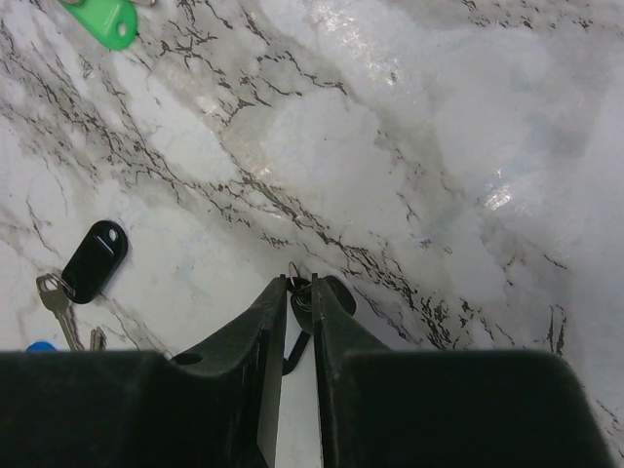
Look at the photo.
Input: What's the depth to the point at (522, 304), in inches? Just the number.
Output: 5.3
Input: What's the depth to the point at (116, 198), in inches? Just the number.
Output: 7.0
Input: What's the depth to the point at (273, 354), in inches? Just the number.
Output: 3.9
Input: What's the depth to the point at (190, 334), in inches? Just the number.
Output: 7.1
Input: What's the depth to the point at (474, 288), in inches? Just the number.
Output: 5.4
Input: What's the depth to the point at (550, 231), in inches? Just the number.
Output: 5.0
